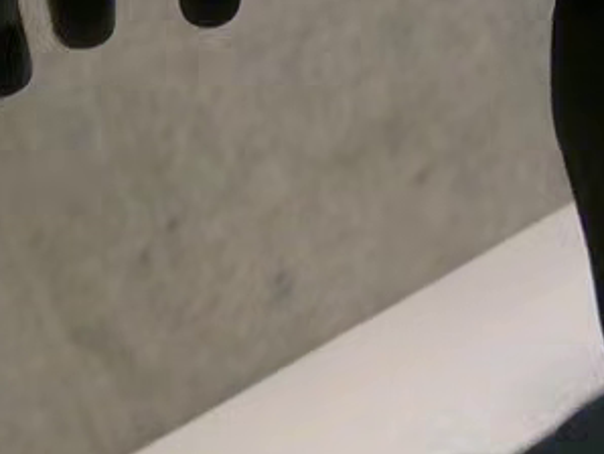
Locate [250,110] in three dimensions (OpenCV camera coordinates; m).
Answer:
(-0.049, -0.107, 0.756)

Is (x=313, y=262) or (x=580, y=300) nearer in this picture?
(x=580, y=300)

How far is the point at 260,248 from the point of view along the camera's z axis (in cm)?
75.1

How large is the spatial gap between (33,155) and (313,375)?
0.991ft

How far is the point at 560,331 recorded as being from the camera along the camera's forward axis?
58.1cm

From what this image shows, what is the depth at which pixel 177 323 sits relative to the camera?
703 mm

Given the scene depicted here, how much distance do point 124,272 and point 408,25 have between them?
40.0 centimetres

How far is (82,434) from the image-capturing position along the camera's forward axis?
650 millimetres

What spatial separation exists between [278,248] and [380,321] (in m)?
0.12

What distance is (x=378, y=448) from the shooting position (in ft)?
1.64

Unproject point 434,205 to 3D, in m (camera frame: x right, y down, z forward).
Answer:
(0.138, -0.020, 0.863)

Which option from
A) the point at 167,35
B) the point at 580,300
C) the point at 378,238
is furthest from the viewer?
the point at 378,238

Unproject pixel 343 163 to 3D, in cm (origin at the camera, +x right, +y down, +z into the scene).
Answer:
(4.0, -6.1, 80.6)

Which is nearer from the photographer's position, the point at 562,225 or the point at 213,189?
the point at 213,189

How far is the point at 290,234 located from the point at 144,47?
0.708 feet

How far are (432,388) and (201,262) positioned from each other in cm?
25.3

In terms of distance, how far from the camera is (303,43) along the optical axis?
79.0cm

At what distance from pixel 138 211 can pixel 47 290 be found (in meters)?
0.11

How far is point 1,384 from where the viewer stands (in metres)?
0.62

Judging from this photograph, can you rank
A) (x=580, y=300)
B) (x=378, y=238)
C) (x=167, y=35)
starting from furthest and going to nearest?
(x=378, y=238) > (x=167, y=35) > (x=580, y=300)

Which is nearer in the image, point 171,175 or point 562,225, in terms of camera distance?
point 171,175

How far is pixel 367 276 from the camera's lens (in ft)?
2.67

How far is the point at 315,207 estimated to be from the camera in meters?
0.79
